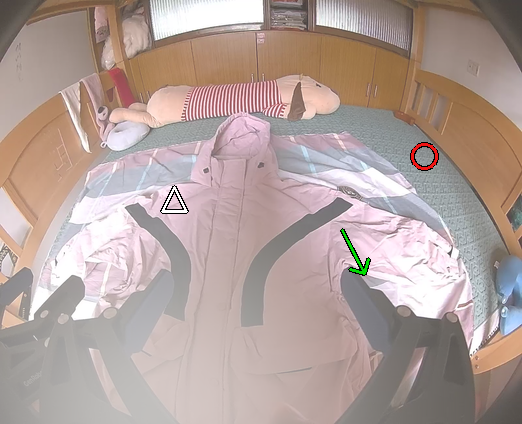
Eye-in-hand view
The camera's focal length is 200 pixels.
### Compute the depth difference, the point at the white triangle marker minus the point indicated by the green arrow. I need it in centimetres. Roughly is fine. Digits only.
18

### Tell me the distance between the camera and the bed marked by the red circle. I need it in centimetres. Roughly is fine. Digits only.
72

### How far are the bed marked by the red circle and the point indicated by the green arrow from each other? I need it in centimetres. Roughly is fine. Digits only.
82

